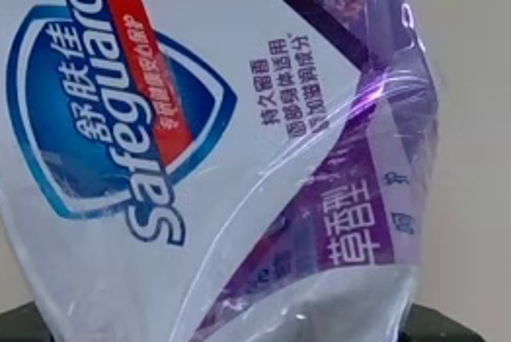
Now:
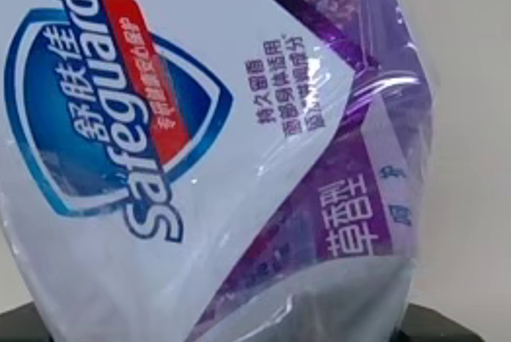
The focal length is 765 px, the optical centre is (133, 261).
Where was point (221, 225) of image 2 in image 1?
moved
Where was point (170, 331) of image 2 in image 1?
moved
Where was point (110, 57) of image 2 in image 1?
moved
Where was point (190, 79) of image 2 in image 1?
moved
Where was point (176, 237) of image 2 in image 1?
moved
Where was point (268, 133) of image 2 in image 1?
moved
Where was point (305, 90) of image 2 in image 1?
moved
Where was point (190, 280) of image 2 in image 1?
moved
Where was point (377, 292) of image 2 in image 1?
moved
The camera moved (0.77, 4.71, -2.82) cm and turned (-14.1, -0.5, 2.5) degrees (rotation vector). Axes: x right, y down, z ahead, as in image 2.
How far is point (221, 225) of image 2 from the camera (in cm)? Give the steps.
In image 1: it moved, so can't triangulate
Depth ≈ 8.2 cm
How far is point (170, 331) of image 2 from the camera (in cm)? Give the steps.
In image 1: it moved, so can't triangulate
Depth ≈ 7.8 cm
